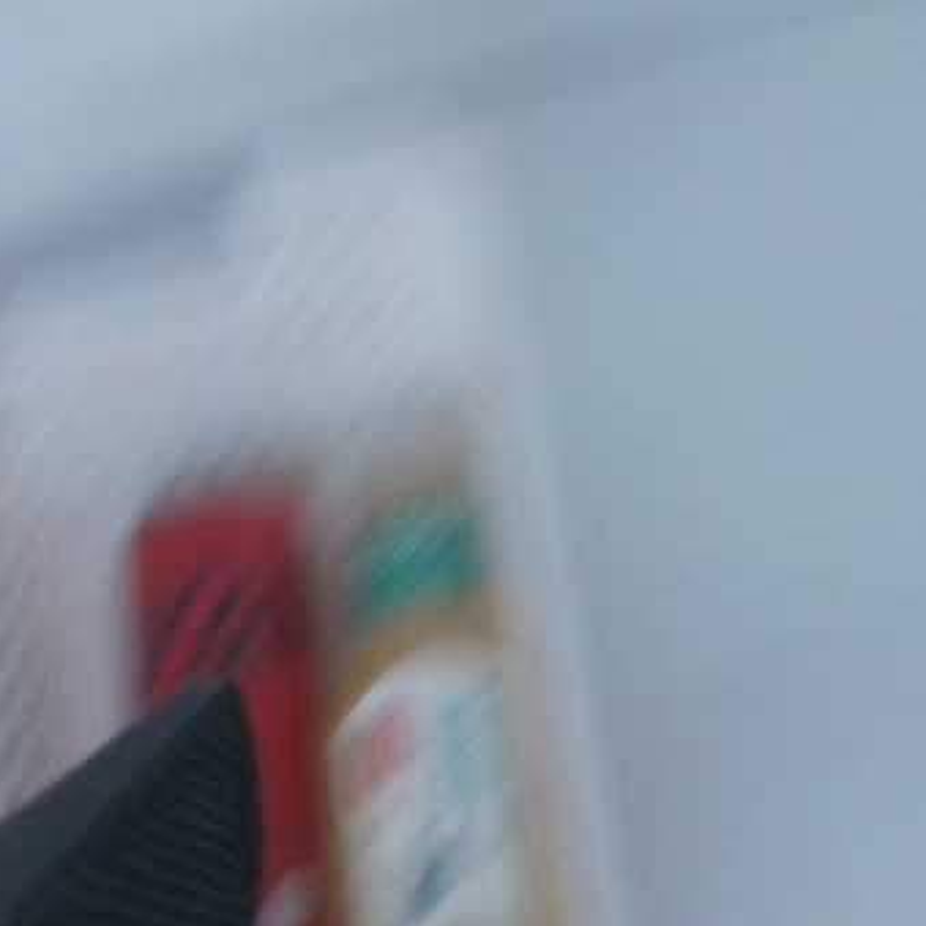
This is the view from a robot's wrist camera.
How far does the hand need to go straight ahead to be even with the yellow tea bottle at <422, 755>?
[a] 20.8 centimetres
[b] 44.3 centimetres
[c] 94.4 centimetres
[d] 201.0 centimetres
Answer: [a] 20.8 centimetres
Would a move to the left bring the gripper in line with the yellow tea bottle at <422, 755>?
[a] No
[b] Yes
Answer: [b] Yes
